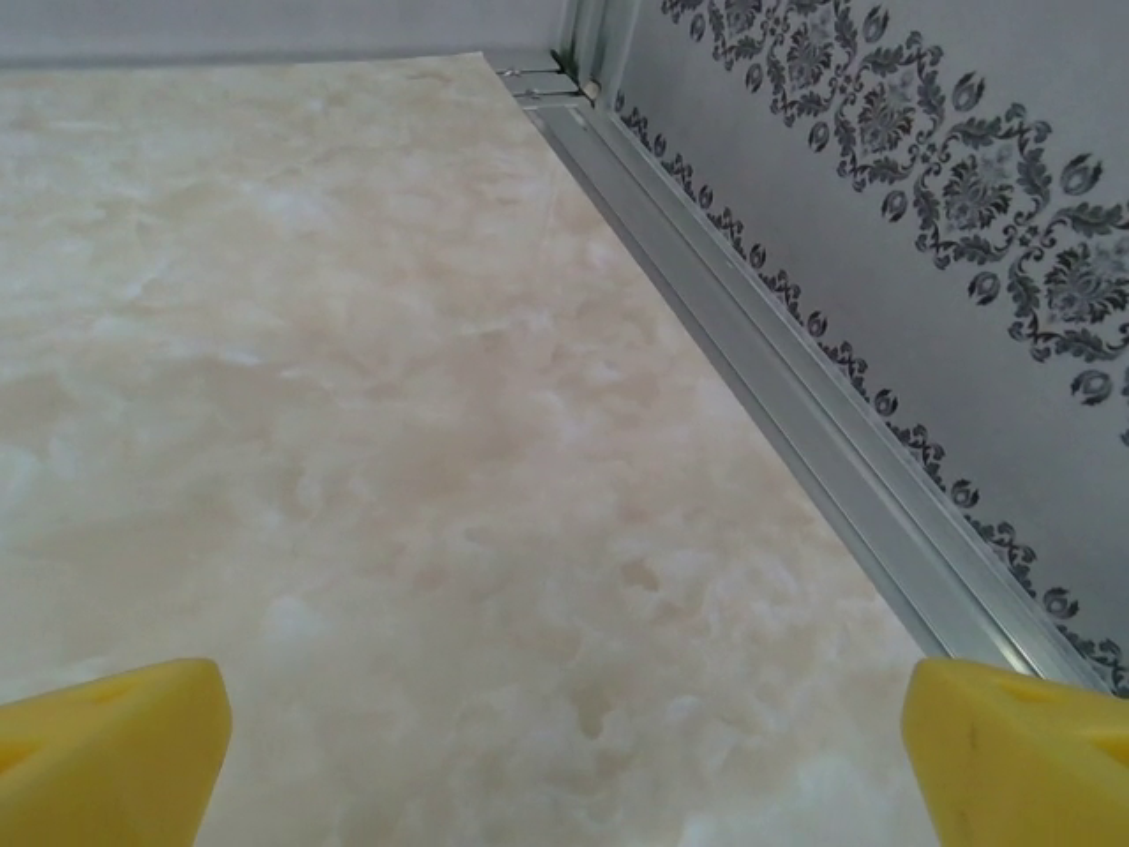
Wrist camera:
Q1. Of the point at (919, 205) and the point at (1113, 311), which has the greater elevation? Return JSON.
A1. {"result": "point at (1113, 311)"}

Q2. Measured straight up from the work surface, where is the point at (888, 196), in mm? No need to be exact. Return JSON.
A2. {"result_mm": 34}

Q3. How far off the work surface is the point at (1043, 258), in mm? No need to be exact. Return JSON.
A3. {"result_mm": 64}

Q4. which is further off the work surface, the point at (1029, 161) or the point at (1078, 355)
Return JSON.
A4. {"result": "point at (1029, 161)"}

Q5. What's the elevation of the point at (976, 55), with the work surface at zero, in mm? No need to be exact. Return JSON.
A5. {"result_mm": 104}

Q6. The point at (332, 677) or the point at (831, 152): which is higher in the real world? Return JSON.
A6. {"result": "point at (831, 152)"}

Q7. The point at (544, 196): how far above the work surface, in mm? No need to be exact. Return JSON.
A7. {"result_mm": 0}

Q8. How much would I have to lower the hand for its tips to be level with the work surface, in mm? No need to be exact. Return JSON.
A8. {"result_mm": 112}

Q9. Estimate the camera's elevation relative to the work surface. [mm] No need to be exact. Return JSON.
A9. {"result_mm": 205}

